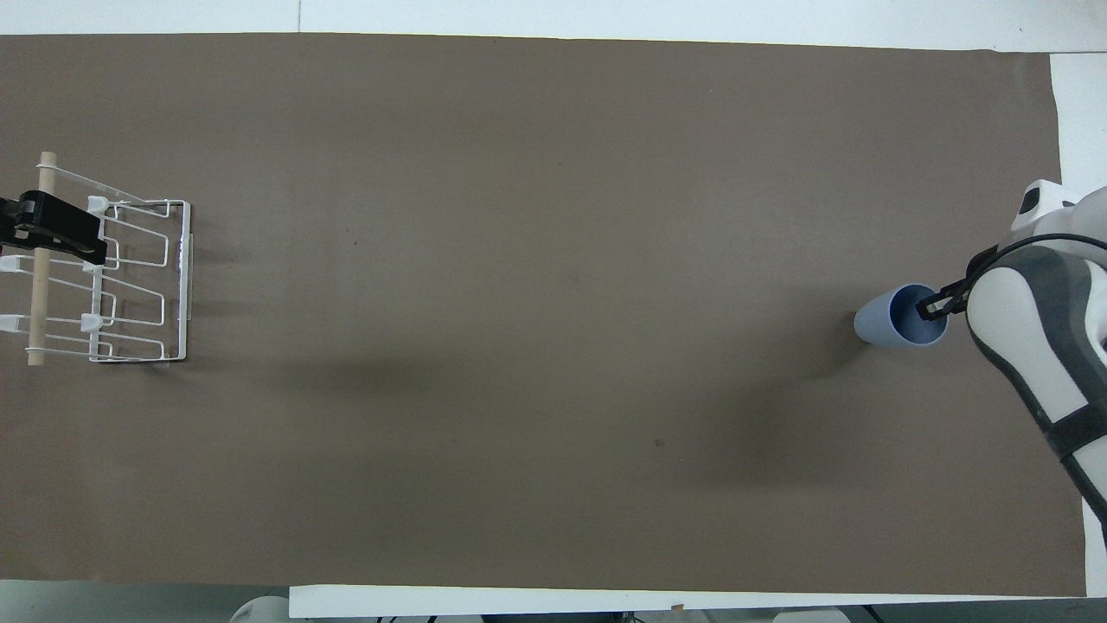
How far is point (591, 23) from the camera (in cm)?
88.9
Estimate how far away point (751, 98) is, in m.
0.88
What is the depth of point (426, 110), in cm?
87.9
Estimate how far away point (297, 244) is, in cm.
85.0
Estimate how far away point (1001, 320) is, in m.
0.47
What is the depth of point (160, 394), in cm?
83.8
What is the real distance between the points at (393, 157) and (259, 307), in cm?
29.0
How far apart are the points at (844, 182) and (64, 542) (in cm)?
122.4
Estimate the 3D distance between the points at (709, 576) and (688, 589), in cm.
3.4
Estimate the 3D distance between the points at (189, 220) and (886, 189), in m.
1.02
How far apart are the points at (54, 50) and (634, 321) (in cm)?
95.9
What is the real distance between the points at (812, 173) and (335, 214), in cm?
70.7
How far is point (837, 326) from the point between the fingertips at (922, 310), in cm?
10.8
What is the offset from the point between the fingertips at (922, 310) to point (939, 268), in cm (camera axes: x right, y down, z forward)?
7.3, -6.1, 7.7
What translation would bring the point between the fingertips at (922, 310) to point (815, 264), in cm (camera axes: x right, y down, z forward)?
-10.8, -6.7, 7.7
